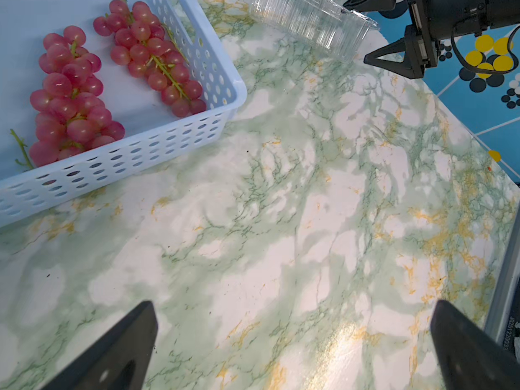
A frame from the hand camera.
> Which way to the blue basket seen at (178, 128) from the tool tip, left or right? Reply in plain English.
Going by the photo, left.
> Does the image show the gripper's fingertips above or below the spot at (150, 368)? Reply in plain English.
The gripper's fingertips appear above the spot at (150, 368) in the image.
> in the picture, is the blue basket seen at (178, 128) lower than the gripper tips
No.
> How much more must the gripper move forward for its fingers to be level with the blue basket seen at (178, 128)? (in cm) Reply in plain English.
Close to 15.3cm.
